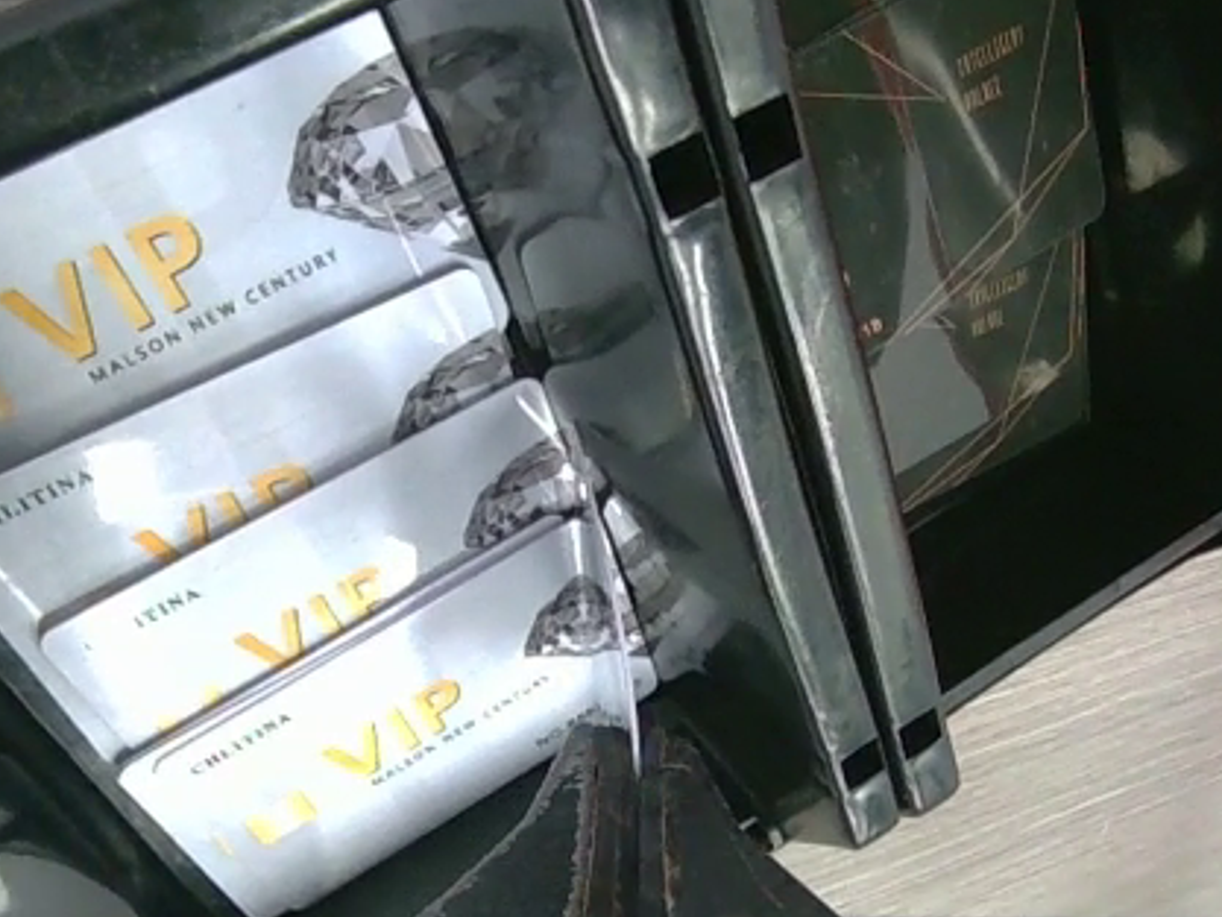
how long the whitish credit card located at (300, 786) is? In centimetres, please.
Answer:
About 8.7 cm.
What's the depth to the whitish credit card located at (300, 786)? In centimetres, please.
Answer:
Roughly 20.4 cm.
